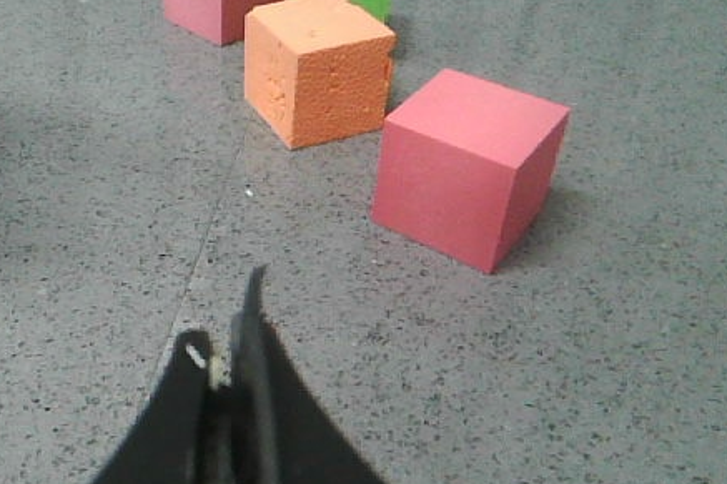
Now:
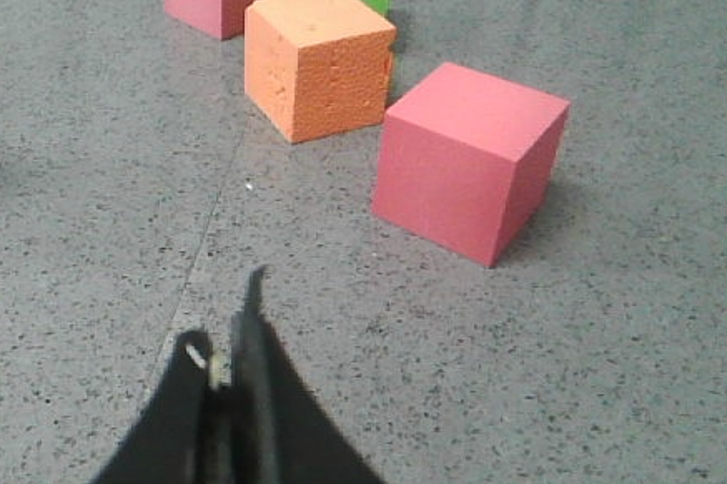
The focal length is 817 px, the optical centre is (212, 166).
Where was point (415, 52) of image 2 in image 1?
[414, 58]
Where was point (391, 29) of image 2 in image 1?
[391, 35]
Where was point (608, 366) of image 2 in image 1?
[608, 374]
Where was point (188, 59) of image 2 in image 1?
[188, 64]
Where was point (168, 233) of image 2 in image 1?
[168, 240]
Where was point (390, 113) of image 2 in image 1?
[389, 120]
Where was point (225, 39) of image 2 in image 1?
[225, 44]
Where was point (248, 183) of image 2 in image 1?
[248, 190]
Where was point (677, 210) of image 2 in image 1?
[678, 216]
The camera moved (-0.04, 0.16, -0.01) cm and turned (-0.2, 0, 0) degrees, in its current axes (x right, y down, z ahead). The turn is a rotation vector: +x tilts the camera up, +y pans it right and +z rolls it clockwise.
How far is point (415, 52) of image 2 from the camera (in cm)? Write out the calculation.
Match in image 1: (414, 58)
Lens distortion: small
With the camera's turn undone = (414, 58) rotated by (0.2, 0, 0) degrees = (414, 55)
Shift in y = 55 - 52 = 3 px, too small to triangulate
Estimated depth ≈ 53.9 cm
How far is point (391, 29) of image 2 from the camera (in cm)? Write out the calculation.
Match in image 1: (391, 35)
Lens distortion: small
With the camera's turn undone = (391, 35) rotated by (0.2, 0, 0) degrees = (391, 32)
Shift in y = 32 - 29 = 3 px, too small to triangulate
Estimated depth ≈ 43.3 cm
